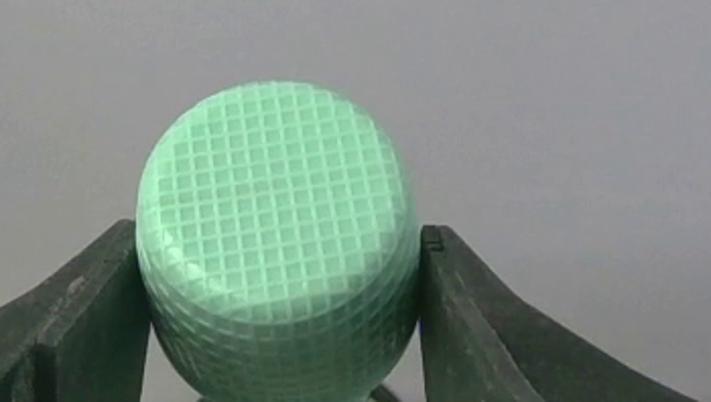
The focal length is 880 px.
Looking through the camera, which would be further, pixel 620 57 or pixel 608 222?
pixel 608 222

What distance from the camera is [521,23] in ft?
1.380

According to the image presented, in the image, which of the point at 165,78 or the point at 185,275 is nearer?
the point at 185,275

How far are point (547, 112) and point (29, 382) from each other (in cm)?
40.8

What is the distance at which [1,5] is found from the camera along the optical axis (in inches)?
15.69

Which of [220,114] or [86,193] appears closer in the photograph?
[220,114]

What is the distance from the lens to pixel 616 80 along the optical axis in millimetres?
451

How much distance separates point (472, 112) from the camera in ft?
1.521

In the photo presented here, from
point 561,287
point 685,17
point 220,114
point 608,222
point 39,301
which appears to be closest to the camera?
point 39,301

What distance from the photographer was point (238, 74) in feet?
1.432

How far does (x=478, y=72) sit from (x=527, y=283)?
7.37 inches

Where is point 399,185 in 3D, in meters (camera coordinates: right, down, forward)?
(0.006, -0.002, 0.127)

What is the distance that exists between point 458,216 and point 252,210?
0.412m

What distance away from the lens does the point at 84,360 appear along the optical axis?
0.101 meters

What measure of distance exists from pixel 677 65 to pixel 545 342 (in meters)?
0.387

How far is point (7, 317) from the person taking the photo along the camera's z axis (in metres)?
0.100

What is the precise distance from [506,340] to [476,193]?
42.1cm

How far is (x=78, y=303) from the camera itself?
0.105 meters

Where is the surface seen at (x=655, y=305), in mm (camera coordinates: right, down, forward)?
(200, 69, 606)

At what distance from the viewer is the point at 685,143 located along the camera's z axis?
48.8cm

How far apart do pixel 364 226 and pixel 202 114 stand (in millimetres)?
31

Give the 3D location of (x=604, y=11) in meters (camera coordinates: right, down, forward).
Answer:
(0.117, -0.090, 0.417)

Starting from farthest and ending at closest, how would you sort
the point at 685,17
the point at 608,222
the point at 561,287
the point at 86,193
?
the point at 561,287 → the point at 608,222 → the point at 86,193 → the point at 685,17
